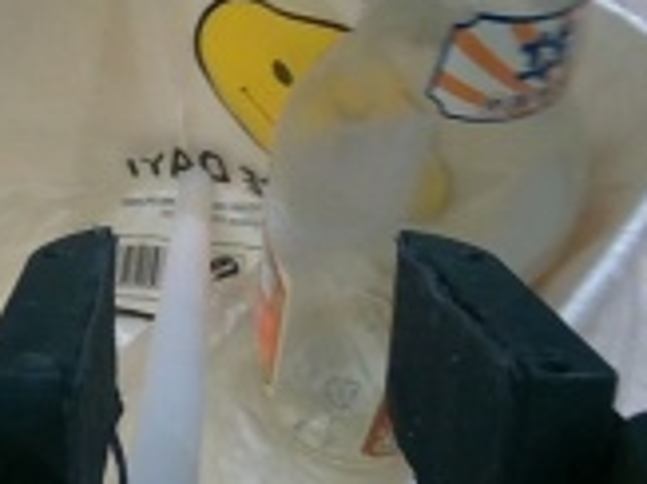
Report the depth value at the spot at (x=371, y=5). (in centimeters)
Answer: about 14.9 cm
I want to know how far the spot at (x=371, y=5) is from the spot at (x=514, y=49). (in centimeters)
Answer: about 2.8 cm
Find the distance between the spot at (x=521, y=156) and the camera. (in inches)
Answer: about 6.1 in
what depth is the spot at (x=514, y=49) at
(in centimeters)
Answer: about 13.4 cm
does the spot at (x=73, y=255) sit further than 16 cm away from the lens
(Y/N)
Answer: N
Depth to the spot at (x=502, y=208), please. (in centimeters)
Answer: about 16.5 cm
